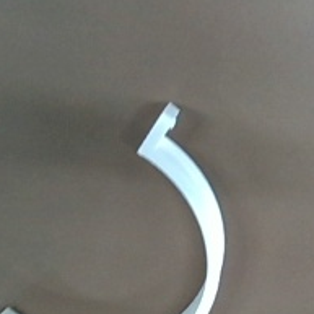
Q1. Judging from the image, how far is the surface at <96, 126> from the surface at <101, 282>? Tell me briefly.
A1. 9.6 centimeters

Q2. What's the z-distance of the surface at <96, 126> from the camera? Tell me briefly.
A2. Somewhere near 34.9 centimeters.

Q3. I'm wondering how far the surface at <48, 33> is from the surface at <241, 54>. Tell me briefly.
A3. About 10.1 centimeters, straight-line.

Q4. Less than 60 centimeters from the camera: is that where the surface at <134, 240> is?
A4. yes

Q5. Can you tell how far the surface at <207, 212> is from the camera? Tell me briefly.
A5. Roughly 33.9 centimeters.

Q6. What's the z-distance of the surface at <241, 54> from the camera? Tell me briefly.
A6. I'd say 32.2 centimeters.

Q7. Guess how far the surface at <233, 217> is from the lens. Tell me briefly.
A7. About 35.3 centimeters.

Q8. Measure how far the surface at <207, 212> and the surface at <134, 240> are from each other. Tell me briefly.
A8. The distance is about 5.2 centimeters.

